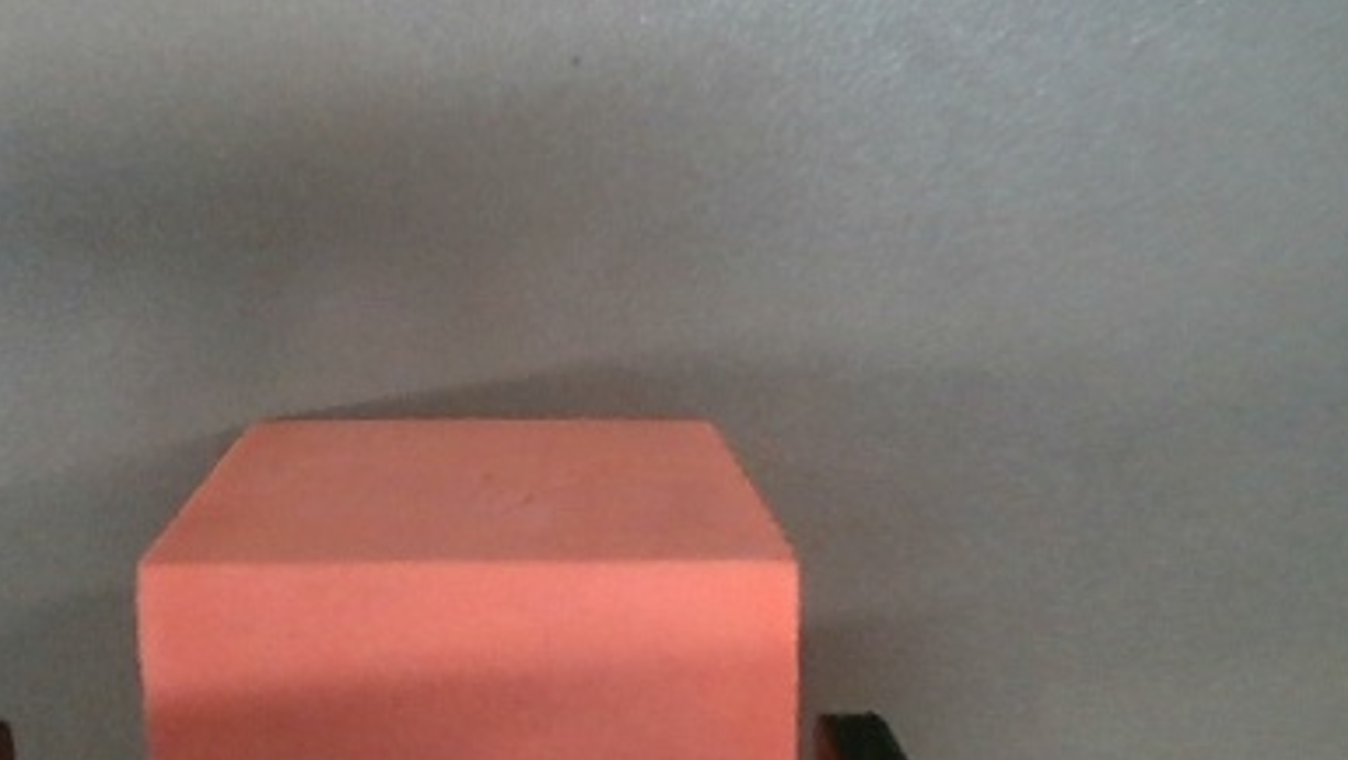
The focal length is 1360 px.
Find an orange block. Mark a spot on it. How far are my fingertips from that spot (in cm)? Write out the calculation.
Where the fingertips would meet: pixel (419, 737), depth ≈ 16.4 cm
Orange block: pixel (474, 660), depth ≈ 12.8 cm
Ahead = object depth − fingertip depth = 12.8 − 16.4 = -3.6 cm
Right of the fingertips ≈ 0.8 cm
Down from the fingertips ≈ -2.1 cm
Distance = √(ahead² + right² + down²) = √((-3.6)² + 0.8² + (-2.1)²) = 4.2 cm
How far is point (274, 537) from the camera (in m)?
0.136
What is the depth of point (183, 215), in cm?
18.2
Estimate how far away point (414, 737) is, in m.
0.128
